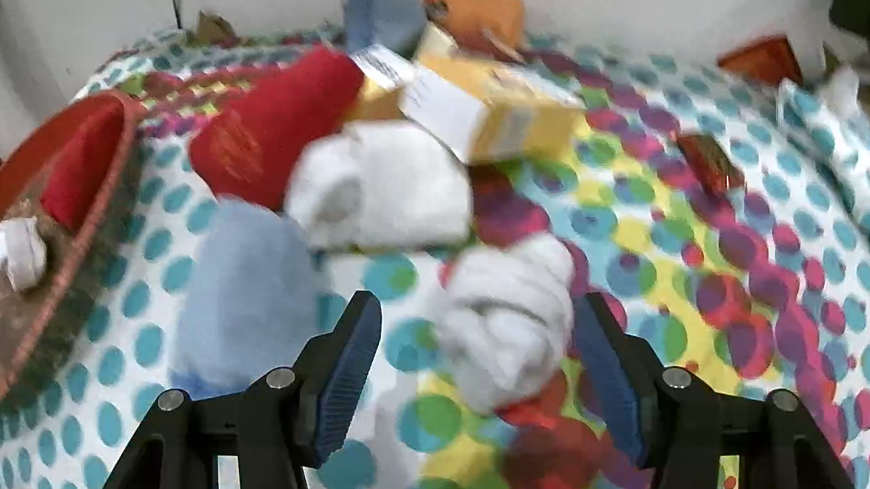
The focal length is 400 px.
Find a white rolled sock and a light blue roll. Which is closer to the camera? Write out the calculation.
White rolled sock: at (381, 192), depth ≈ 16.2 cm
Light blue roll: at (245, 289), depth ≈ 13.1 cm
Comparison: 13.1 < 16.2
Answer: light blue roll
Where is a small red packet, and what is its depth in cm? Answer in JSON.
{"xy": [712, 160], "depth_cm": 19.8}
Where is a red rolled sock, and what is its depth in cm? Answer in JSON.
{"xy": [271, 134], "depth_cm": 16.8}
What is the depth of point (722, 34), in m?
0.28
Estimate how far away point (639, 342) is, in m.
0.09
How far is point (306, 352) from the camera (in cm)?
8.2
